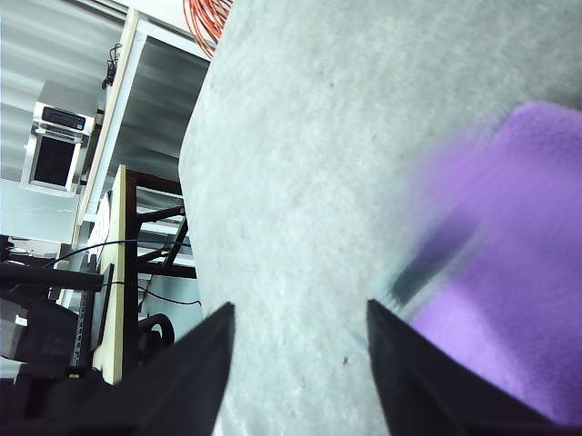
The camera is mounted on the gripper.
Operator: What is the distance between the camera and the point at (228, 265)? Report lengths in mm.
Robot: 362 millimetres
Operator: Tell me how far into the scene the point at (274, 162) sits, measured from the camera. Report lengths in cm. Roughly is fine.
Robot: 32 centimetres
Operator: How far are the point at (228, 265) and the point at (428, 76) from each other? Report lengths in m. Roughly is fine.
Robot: 0.23 metres
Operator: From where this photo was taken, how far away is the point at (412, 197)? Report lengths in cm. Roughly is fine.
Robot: 19 centimetres
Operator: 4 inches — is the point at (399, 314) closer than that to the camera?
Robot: no
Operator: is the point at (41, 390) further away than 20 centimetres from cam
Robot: yes
